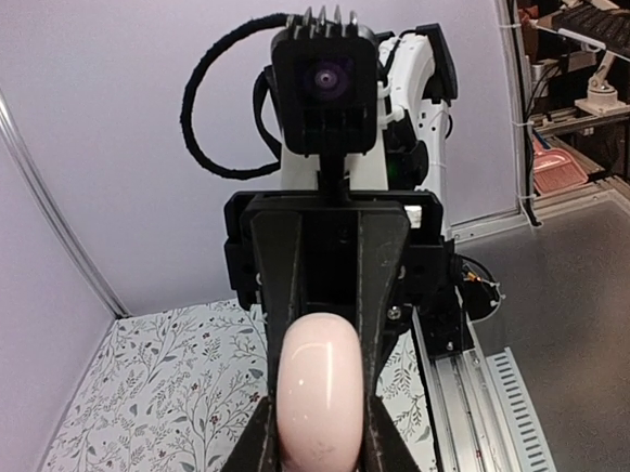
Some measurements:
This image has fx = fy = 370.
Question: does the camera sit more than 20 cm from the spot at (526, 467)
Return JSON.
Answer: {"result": true}

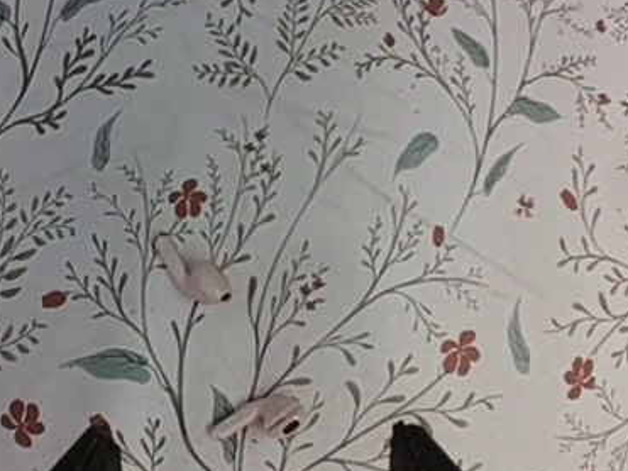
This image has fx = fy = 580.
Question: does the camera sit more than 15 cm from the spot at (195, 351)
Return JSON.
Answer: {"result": true}

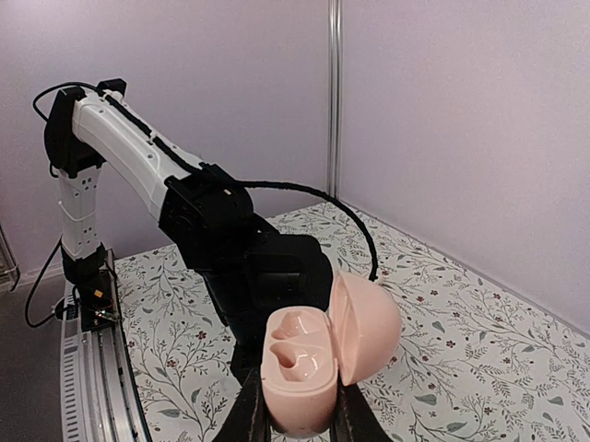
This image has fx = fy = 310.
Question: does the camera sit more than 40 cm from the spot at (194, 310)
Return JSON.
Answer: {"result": true}

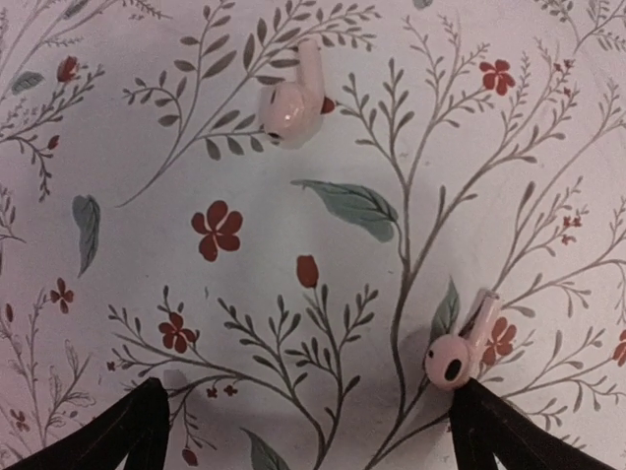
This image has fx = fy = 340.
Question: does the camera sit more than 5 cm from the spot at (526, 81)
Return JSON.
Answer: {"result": true}

